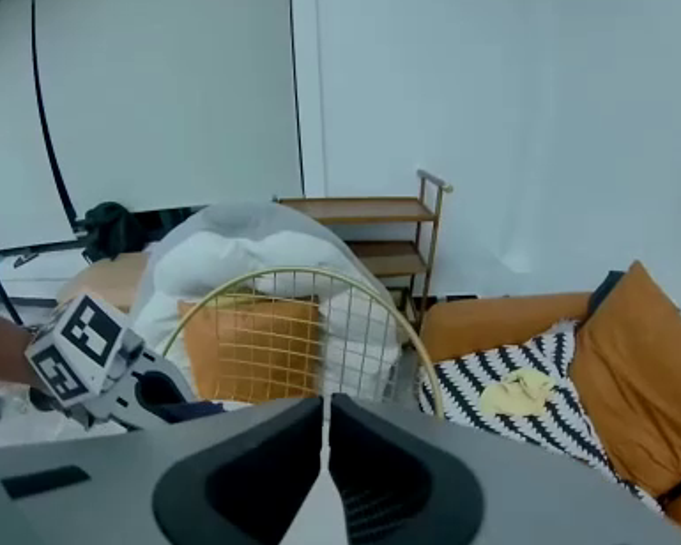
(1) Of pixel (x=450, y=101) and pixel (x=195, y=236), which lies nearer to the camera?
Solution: Pixel (x=195, y=236) is the nearer one.
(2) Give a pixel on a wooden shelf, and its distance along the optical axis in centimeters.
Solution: (x=390, y=255), 118.0 cm
